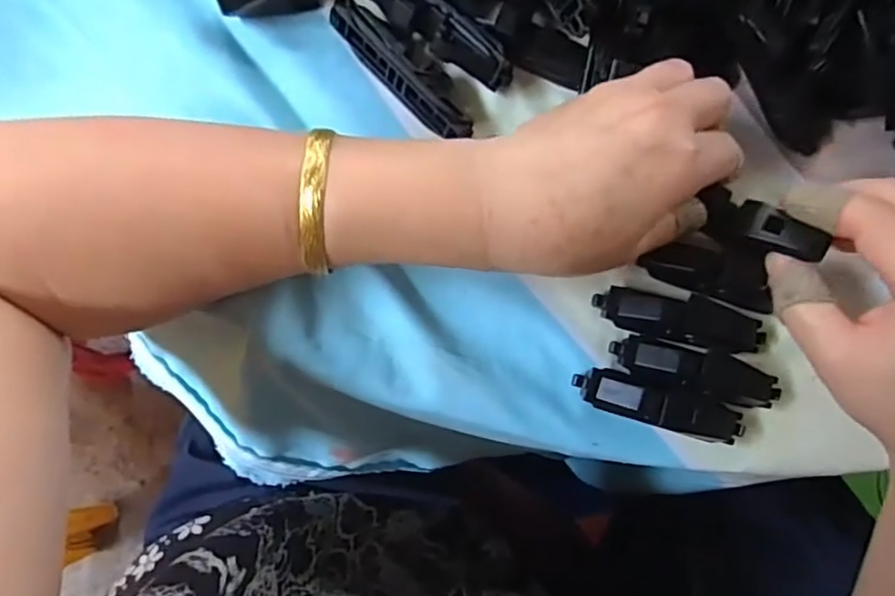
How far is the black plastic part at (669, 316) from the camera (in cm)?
29.7
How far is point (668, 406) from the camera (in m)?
0.280
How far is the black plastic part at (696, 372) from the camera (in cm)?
29.4
